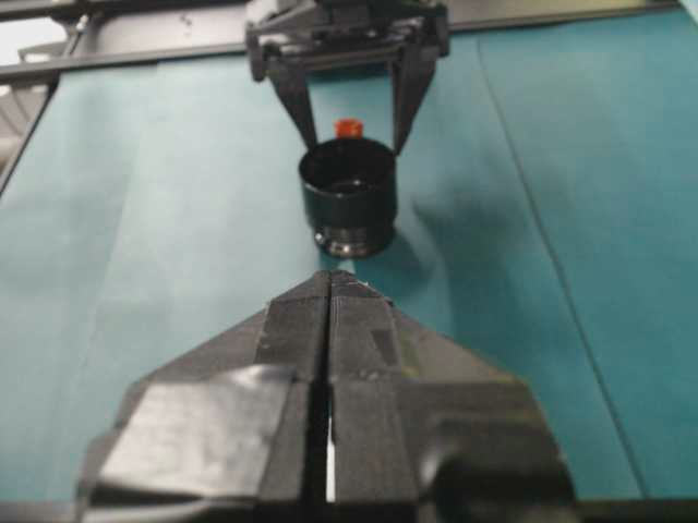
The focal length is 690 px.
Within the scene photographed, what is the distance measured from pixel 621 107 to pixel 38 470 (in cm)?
57.2

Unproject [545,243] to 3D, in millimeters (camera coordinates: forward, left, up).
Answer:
(513, -137, 38)

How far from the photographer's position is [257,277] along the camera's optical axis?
50.8 cm

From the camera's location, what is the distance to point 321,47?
1.448 ft

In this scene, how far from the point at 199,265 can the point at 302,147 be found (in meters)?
0.168

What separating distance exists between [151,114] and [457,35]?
35.1 centimetres

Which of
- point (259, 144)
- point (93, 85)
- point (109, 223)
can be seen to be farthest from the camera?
point (93, 85)

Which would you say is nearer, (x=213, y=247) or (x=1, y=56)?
(x=213, y=247)

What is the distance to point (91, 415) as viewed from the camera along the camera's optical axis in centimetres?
42.7

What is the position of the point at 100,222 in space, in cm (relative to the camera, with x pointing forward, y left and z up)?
(56.7, 21.9, 5.9)

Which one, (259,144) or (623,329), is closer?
(623,329)

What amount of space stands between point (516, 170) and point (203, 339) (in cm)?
29.7

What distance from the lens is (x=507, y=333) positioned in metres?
0.453

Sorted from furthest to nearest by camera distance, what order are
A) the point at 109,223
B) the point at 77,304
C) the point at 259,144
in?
the point at 259,144 > the point at 109,223 > the point at 77,304

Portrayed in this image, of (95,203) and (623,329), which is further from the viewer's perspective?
(95,203)

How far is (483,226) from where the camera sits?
532 millimetres

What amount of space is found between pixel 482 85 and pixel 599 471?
1.436ft

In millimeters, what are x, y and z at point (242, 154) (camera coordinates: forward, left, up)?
(625, 110, 128)

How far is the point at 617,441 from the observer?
1.278ft

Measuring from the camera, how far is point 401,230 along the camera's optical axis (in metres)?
0.534

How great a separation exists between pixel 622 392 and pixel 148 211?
1.296 ft

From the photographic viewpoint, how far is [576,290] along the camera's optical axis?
1.564 ft

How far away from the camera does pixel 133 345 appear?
467mm
